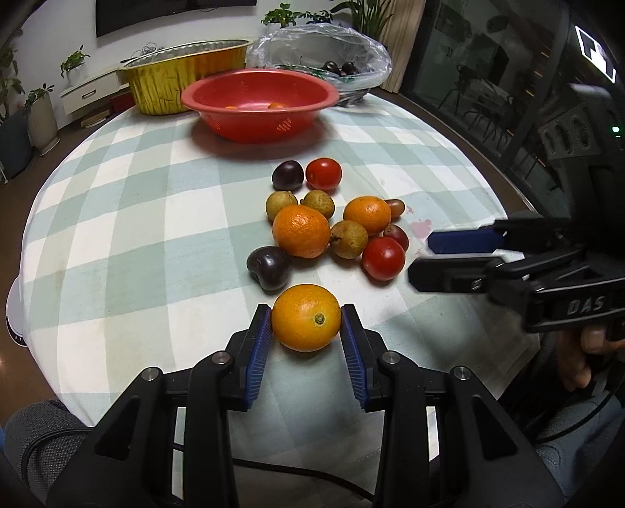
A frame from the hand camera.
* **gripper opening for the large orange seen at <307, 313> (centimeters):** 3.4
* **the red bowl depth (from camera) (centimeters):** 31.1
* **Euclidean distance the large orange seen at <307, 313> to the red bowl seen at <296, 96> (centimeters):** 33.2
